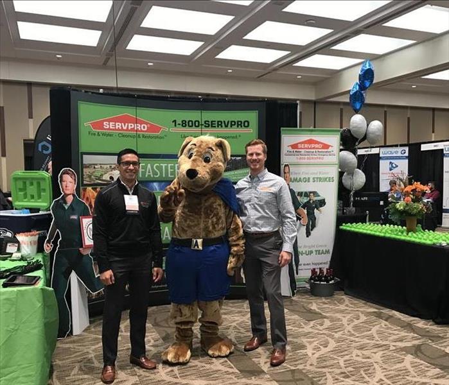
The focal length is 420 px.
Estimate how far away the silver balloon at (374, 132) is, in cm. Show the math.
Edges: (374, 120), (374, 144)
Physical span ≈ 31.4 cm
Span in the image = 144 - 120 = 24 px
Depth = focal length * physical span / span in the image = 420 * 31.4 / 24 = 549.5 cm
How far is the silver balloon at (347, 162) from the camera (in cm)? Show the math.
Edges: (346, 150), (346, 172)
Physical span ≈ 27.5 cm
Span in the image = 172 - 150 = 22 px
Depth = focal length * physical span / span in the image = 420 * 27.5 / 22 = 525.0 cm
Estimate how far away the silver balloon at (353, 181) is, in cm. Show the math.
Edges: (341, 179), (365, 179)
Physical span ≈ 30.6 cm
Span in the image = 365 - 341 = 24 px
Depth = focal length * physical span / span in the image = 420 * 30.6 / 24 = 535.5 cm
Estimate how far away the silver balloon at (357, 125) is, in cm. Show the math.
Edges: (358, 114), (358, 139)
Physical span ≈ 32.8 cm
Span in the image = 139 - 114 = 25 px
Depth = focal length * physical span / span in the image = 420 * 32.8 / 25 = 551.0 cm
